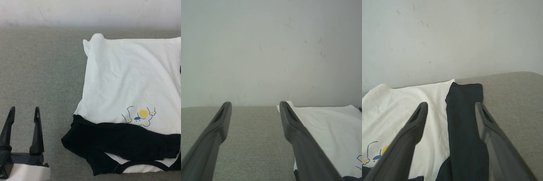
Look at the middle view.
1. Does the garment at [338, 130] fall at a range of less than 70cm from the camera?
yes
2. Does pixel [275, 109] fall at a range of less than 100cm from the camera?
yes
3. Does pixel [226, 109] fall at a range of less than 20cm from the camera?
yes
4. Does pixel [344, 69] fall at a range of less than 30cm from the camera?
no
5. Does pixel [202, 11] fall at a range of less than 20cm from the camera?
no
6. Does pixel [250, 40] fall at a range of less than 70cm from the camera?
yes
